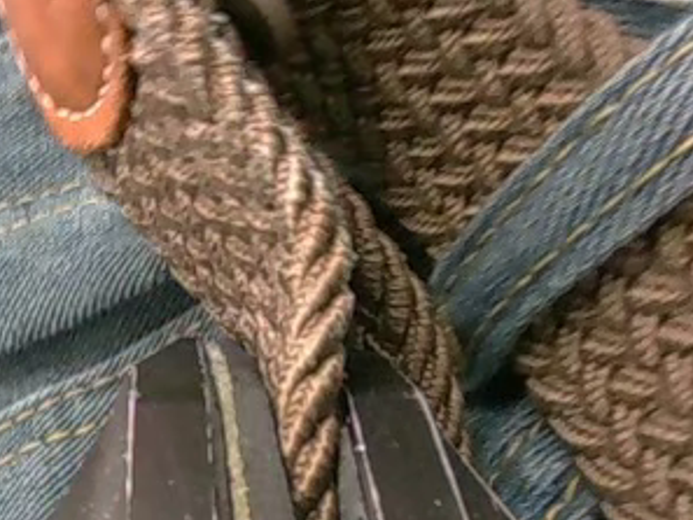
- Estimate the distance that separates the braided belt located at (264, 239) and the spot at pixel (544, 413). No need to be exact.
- 4 cm
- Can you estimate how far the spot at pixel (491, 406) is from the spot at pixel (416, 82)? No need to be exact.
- 3 cm
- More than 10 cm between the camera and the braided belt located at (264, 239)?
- No
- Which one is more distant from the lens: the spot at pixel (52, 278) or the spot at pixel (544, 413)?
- The spot at pixel (52, 278)
